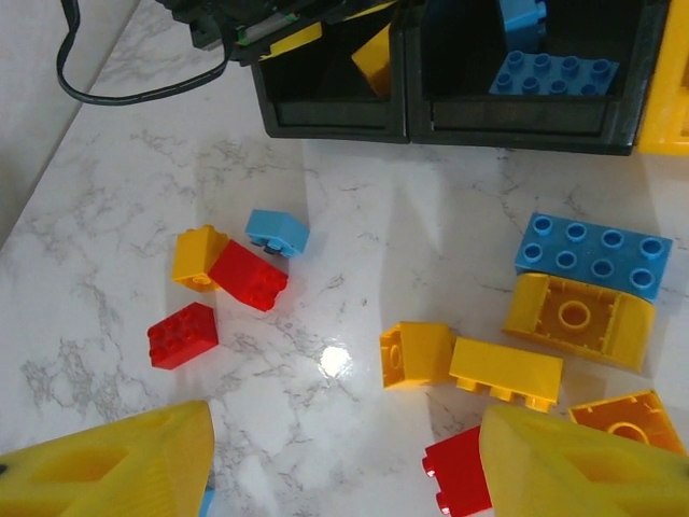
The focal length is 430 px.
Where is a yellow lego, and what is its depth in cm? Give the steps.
Position in the image: (599, 323)
Opposite edges: (571, 352), (588, 285)
Apparent size = √((588 − 571)² + (352 − 285)²) = 69 px
Real size ≈ 3.3 cm
Depth = focal length × real size ÷ apparent size = 430 × 3.3 ÷ 69 = 20.6 cm
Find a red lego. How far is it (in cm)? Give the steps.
Position in the image: (187, 333)
Opposite edges: (149, 354), (214, 319)
Apparent size = √((214 − 149)² + (354 − 319)²) = 74 px
Real size ≈ 5.1 cm
Depth = focal length × real size ÷ apparent size = 430 × 5.1 ÷ 74 = 29.6 cm
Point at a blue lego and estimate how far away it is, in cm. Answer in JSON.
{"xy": [608, 257], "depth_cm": 20.2}
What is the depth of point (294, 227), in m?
0.296
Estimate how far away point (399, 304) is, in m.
0.263
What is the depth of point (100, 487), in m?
0.058
